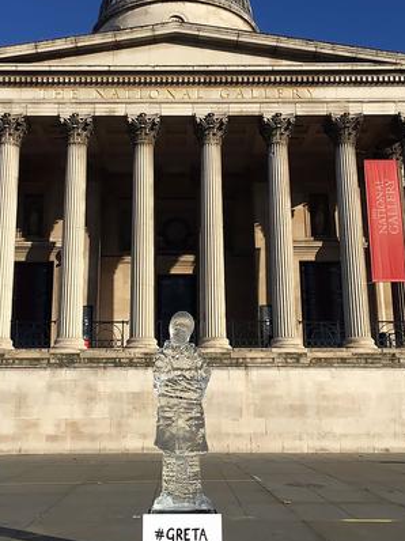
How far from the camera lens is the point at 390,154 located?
31.1m

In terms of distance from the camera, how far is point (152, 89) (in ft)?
91.9

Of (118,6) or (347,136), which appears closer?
(347,136)

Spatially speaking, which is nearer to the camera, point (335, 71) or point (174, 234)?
point (335, 71)

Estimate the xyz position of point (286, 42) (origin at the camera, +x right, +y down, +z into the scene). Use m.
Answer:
(3.61, -9.85, 27.93)

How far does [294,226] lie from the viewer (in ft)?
110

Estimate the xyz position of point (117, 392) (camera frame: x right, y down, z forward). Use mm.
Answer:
(-3135, 4471, 23927)

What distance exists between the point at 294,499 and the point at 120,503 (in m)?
3.35

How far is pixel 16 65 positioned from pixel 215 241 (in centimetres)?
1155

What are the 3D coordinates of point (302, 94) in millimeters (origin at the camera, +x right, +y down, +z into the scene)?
(4349, -7684, 28288)

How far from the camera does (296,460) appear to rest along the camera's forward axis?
2102 centimetres

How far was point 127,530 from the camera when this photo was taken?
377 inches

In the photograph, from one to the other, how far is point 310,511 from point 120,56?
2251cm

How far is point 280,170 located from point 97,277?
11021 mm

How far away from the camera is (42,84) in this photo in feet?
91.5

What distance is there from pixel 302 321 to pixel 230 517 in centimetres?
1967

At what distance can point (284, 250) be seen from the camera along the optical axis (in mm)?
26555

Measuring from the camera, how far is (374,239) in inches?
1057

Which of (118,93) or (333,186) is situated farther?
(333,186)

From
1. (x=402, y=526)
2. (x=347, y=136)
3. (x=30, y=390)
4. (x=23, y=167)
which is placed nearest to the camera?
(x=402, y=526)

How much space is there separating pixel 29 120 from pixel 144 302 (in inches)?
386

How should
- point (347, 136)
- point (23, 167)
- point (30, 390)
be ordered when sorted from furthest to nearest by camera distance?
point (23, 167) → point (347, 136) → point (30, 390)

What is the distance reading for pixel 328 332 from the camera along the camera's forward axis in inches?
1207
